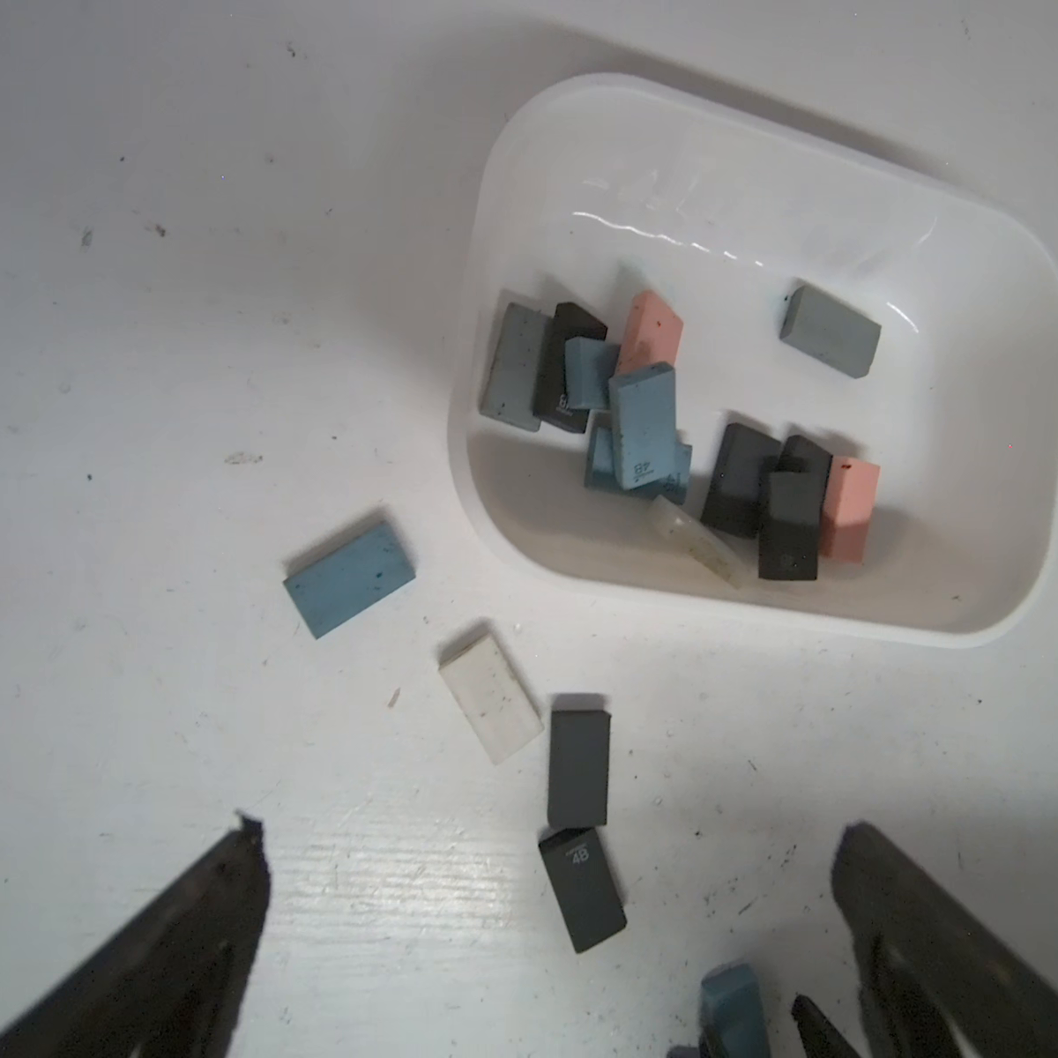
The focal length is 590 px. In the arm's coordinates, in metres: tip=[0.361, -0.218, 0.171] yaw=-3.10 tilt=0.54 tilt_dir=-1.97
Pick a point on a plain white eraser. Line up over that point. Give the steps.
Plain white eraser: at (479, 674)
Where the gripper would land: (452, 659)
Offset right in the image ≈ 0.011 m
Offset up in the image ≈ -0.006 m
Image right, in the arm's axes = (cos(yaw), sin(yaw)) = (cos(-3.10), sin(-3.10)) = (-0.999, -0.042)
Image up, in the arm's axes = (-sin(yaw), cos(yaw)) = (0.042, -0.999)
Move = offset right * image right + offset up * image up = 0.011 * (-0.999, -0.042) + (-0.006) * (0.042, -0.999) = (-0.011, 0.006) m
Goal = tip + move = (0.361, -0.218) + (-0.011, 0.006) = (0.350, -0.212) m
Length of the move = sqrt((-0.011)^2 + 0.006^2) = 0.013 m
Lined up before moving (within 0.02 m)? 0.013 < 0.02, so yes
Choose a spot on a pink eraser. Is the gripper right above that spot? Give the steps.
Pink eraser: at (849, 501)
Where the gripper would land: (452, 659)
Offset right in the image ≈ 0.178 m
Offset up in the image ≈ 0.059 m
Image right, in the arm's axes = (cos(yaw), sin(yaw)) = (cos(-3.10), sin(-3.10)) = (-0.999, -0.042)
Image up, in the arm's axes = (-sin(yaw), cos(yaw)) = (0.042, -0.999)
Move = offset right * image right + offset up * image up = 0.178 * (-0.999, -0.042) + 0.059 * (0.042, -0.999) = (-0.175, -0.066) m
Goal = tip + move = (0.361, -0.218) + (-0.175, -0.066) = (0.186, -0.284) m
Length of the move = sqrt((-0.175)^2 + (-0.066)^2) = 0.187 m
Lined up (within 0.02 m)? 0.187 >= 0.02, so no
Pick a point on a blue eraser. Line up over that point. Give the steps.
Blue eraser: at (349, 578)
Where the gripper would land: (452, 659)
Offset right in the image ≈ -0.040 m
Offset up in the image ≈ 0.031 m
Image right, in the arm's axes = (cos(yaw), sin(yaw)) = (cos(-3.10), sin(-3.10)) = (-0.999, -0.042)
Image up, in the arm's axes = (-sin(yaw), cos(yaw)) = (0.042, -0.999)
Move = offset right * image right + offset up * image up = -0.040 * (-0.999, -0.042) + 0.031 * (0.042, -0.999) = (0.041, -0.029) m
Goal = tip + move = (0.361, -0.218) + (0.041, -0.029) = (0.402, -0.247) m
Length of the move = sqrt(0.041^2 + (-0.029)^2) = 0.050 m
Lined up before moving (within 0.02 m)? 0.050 >= 0.02, so no
